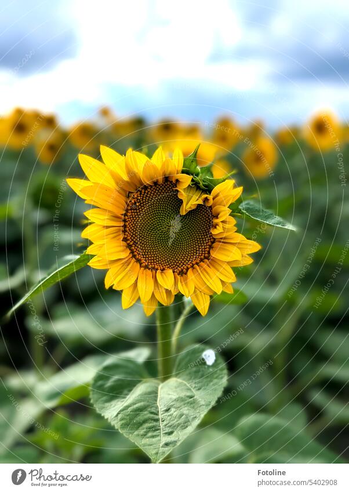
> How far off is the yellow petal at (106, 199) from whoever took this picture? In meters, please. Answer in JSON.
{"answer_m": 0.854}
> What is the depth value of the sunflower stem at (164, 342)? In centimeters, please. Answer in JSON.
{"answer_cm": 91.3}
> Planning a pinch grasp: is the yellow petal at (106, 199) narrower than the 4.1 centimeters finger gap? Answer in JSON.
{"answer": true}
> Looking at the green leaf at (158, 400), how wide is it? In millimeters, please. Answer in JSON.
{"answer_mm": 135}
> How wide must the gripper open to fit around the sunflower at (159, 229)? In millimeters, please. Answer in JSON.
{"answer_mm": 205}
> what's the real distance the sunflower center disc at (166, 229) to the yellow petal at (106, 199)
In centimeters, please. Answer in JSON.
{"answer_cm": 7.8}
